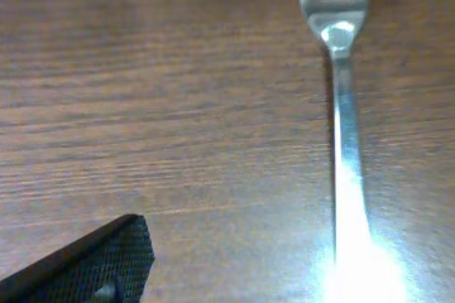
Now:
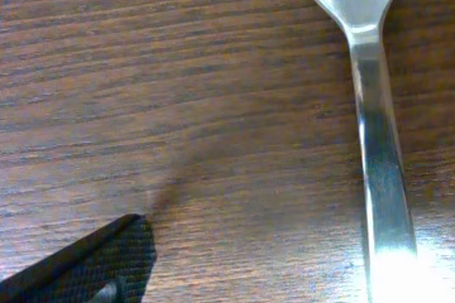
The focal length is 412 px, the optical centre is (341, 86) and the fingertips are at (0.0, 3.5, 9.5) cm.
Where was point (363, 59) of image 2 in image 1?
[340, 71]
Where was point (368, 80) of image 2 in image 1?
[343, 86]
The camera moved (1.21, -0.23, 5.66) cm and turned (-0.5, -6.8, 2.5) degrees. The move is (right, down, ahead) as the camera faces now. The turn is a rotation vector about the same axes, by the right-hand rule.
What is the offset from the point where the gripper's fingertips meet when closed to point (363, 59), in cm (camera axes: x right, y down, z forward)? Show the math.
Same point in image 1: (340, 71)
Lens distortion: small
Corrected for the turn = (340, 71) rotated by (0.5, 6.8, -2.5) degrees = (388, 66)
Shift in x = 388 - 363 = 25 px
Pixels from centre = 388 - 341 = 47 px
Depth = (focal length * move right - pixels from centre * move ahead) / shift = (412 * 1.21 - 47 * 5.66) / 25 = (498.52 - 266.02) / 25 = 232.5 / 25 = 9.3 cm
Right of the camera = (x - centre x) * depth / focal length = (363 - 341) * 9.3 / 412 = 0.5 cm
Down from the camera = (y - centre y) * depth / focal length = (59 - 86) * 9.3 / 412 = -0.6 cm
From the fingertips = (right, down, depth) - fingertips = (0.5, -0.6, 9.3) - (0.0, 3.5, 9.5) = (0.5, -4.1, -0.2) cm
Between the fingers? no
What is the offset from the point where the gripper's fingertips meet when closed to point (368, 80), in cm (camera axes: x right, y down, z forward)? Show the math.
Same point in image 1: (343, 86)
Lens distortion: small
Corrected for the turn = (343, 86) rotated by (0.5, 6.8, -2.5) degrees = (392, 81)
Shift in x = 392 - 368 = 24 px
Pixels from centre = 392 - 341 = 51 px
Depth = (focal length * move right - pixels from centre * move ahead) / shift = (412 * 1.21 - 51 * 5.66) / 24 = (498.52 - 288.66) / 24 = 209.86 / 24 = 8.7 cm
Right of the camera = (x - centre x) * depth / focal length = (368 - 341) * 8.7 / 412 = 0.6 cm
Down from the camera = (y - centre y) * depth / focal length = (80 - 86) * 8.7 / 412 = -0.1 cm
From the fingertips = (right, down, depth) - fingertips = (0.6, -0.1, 8.7) - (0.0, 3.5, 9.5) = (0.6, -3.6, -0.8) cm
Between the fingers? no
